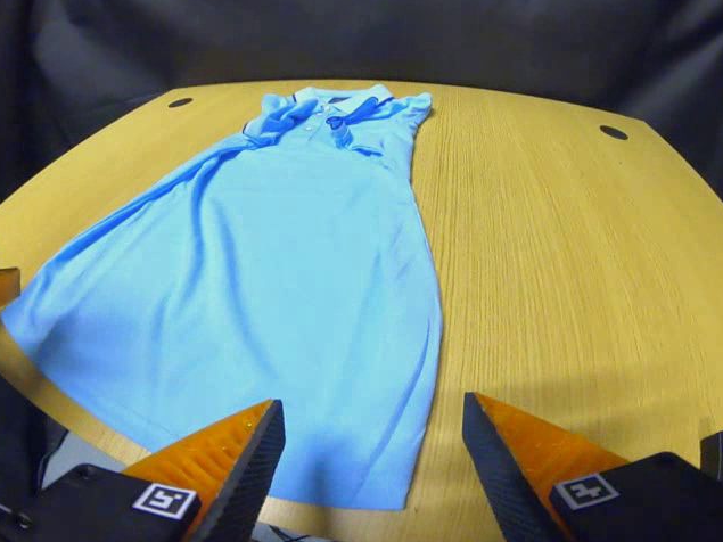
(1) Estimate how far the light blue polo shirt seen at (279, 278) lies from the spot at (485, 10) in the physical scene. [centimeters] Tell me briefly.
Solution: About 64.8 cm.
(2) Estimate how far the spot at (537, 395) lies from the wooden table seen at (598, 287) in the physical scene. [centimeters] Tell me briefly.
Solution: About 12.5 cm.
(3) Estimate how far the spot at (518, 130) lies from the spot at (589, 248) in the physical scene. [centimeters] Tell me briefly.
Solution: About 28.0 cm.
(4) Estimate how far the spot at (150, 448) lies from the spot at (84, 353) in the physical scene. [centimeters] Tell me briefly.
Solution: About 11.1 cm.
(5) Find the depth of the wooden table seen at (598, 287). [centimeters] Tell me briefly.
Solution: Depth: 25.4 cm.
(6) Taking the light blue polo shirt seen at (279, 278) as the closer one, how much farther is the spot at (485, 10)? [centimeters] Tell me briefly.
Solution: 19.8 cm behind.
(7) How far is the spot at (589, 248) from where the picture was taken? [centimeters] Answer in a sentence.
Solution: The depth is 28.6 cm.
